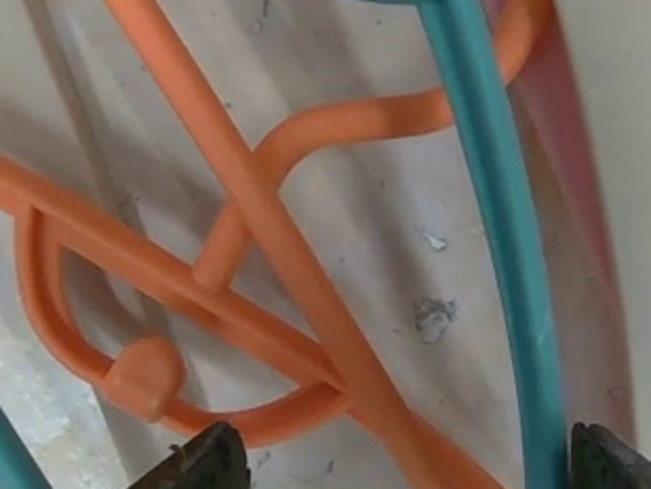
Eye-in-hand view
(1) how far away is pixel [576, 135] from the camera in this shot
(in mm) Digits only.
Solution: 146
(2) please estimate depth for pixel [85, 169]
(in mm) Digits only.
Solution: 168
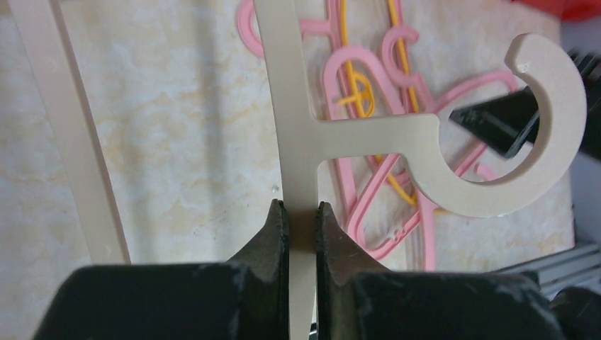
(3) how far away is pixel [135, 99] from the camera in this shot
(in mm) Digits only.
Solution: 294
(4) please estimate depth for pixel [361, 193]
(in mm) Digits only.
Solution: 395
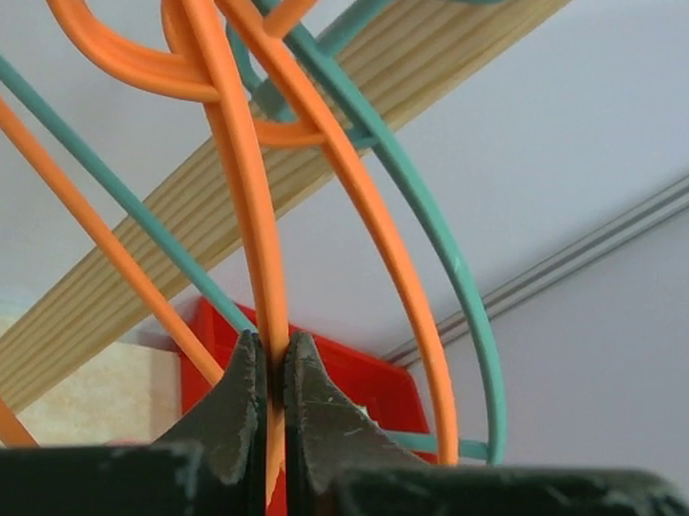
(5) how far away is pixel [62, 0] from the camera in this shot
(in mm) Digits only.
Solution: 94
(6) please estimate depth for pixel [30, 184]
(in mm) Digits only.
Solution: 495
